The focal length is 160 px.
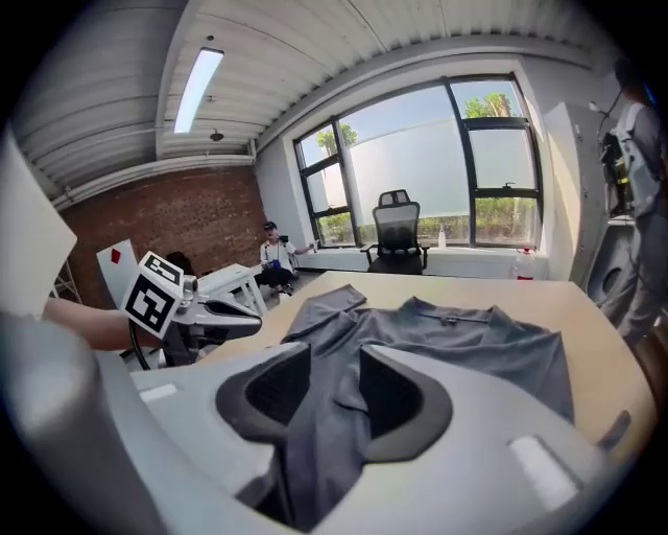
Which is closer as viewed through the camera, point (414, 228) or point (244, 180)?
point (414, 228)

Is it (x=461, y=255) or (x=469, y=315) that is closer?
(x=469, y=315)

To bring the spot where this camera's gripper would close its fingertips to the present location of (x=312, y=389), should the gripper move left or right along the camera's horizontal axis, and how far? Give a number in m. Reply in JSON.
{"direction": "left", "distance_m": 0.031}

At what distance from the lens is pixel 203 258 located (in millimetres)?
2338

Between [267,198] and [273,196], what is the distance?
23.3cm

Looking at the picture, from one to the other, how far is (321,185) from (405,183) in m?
1.426

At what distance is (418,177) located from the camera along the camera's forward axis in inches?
68.58

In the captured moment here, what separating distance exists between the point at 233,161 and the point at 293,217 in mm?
1706

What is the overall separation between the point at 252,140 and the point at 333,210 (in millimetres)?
2254

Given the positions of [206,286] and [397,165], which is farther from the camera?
[397,165]

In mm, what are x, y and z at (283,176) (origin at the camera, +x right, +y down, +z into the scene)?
(-962, -1694, 2589)

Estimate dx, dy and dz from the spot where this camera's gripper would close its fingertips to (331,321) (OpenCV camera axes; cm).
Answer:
(-0.3, 8.4, 28.2)

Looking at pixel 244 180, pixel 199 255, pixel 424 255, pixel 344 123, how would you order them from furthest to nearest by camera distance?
pixel 244 180
pixel 199 255
pixel 344 123
pixel 424 255

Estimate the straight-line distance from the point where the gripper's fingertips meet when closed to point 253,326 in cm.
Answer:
16.1

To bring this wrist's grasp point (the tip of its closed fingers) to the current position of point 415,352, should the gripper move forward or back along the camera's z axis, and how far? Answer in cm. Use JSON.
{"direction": "forward", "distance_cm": 13.0}

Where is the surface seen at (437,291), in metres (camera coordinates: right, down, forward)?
(0.299, 0.068, 0.409)

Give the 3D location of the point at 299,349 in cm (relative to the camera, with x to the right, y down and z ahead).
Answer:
(-2.2, 5.0, 8.9)

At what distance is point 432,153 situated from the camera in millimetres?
1507

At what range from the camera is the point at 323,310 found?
1.422ft

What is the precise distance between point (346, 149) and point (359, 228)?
127.0 cm

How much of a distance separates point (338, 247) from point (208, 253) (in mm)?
2443

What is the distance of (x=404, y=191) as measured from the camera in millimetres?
1466

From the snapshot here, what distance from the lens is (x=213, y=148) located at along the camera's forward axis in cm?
213.4

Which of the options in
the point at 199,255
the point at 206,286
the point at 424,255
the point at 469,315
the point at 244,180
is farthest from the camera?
the point at 244,180

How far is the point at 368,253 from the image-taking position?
1.600 metres

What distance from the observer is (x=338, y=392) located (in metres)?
0.210

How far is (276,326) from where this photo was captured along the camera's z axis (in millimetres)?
418
